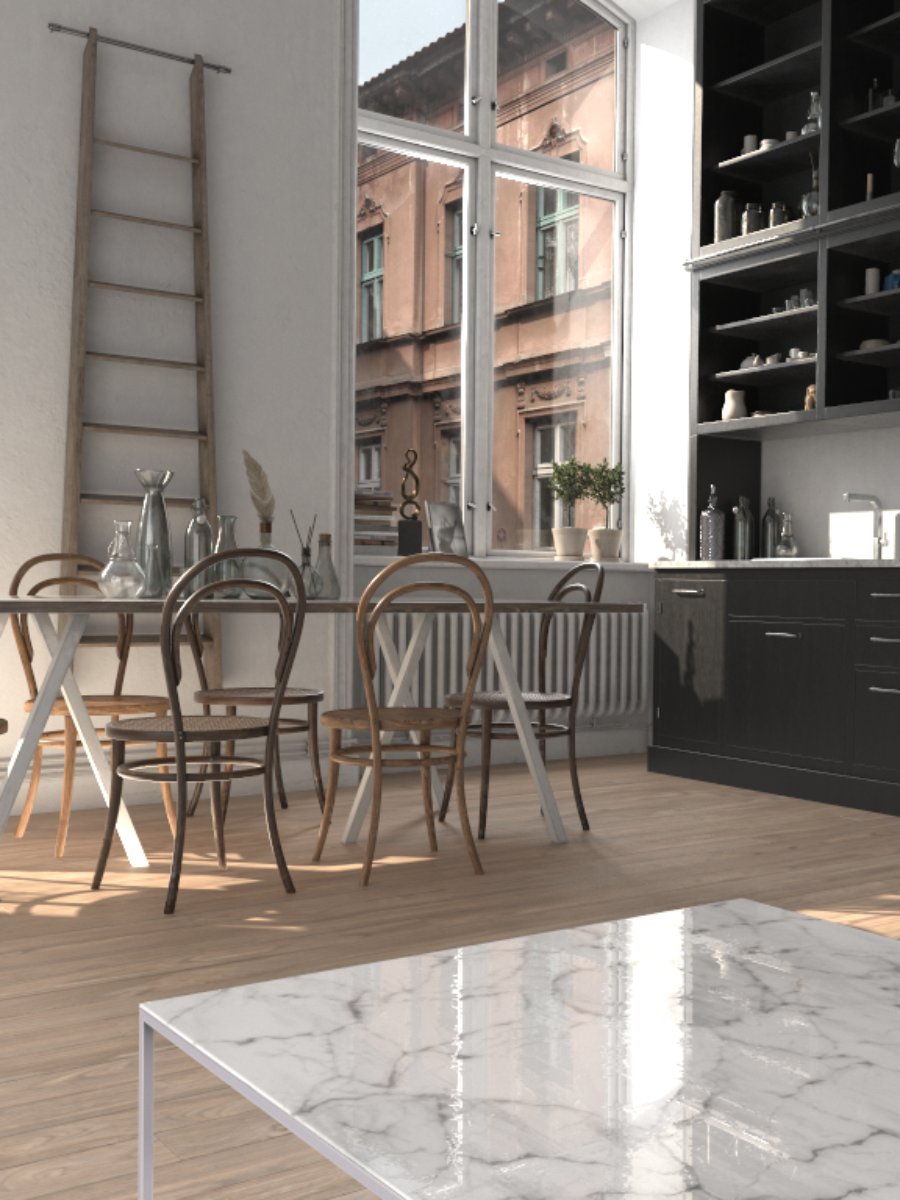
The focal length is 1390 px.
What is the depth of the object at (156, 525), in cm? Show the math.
Opposite edges: (154, 469), (154, 597)
Actual span ~ 38.8 cm
Span in the image = 597 - 469 = 128 px
Depth = focal length * actual span / span in the image = 1390 * 38.8 / 128 = 421.3 cm
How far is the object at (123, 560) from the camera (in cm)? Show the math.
Opposite edges: (129, 522), (107, 597)
Actual span ~ 22.1 cm
Span in the image = sqrt((129 - 107)**2 + (597 - 522)**2) = 78 px
Depth = focal length * actual span / span in the image = 1390 * 22.1 / 78 = 393.8 cm
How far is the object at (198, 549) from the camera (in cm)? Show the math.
Opposite edges: (197, 498), (199, 588)
Actual span ~ 27.3 cm
Span in the image = sqrt((199 - 197)**2 + (588 - 498)**2) = 90 px
Depth = focal length * actual span / span in the image = 1390 * 27.3 / 90 = 421.6 cm
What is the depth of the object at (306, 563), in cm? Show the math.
Opposite edges: (291, 509), (307, 598)
Actual span ~ 28.6 cm
Span in the image = sqrt((307 - 291)**2 + (598 - 509)**2) = 90 px
Depth = focal length * actual span / span in the image = 1390 * 28.6 / 90 = 441.7 cm
